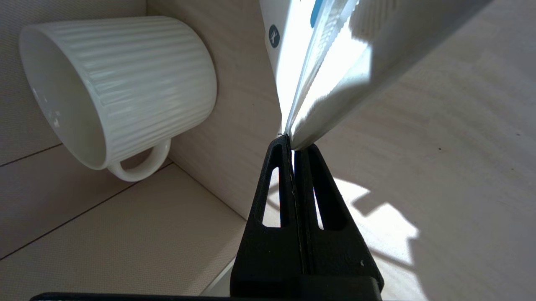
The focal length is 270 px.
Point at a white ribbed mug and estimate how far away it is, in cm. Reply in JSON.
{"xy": [119, 71], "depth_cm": 15.4}
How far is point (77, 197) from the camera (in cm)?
25.1
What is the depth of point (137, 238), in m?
0.246
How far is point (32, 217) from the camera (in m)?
0.225
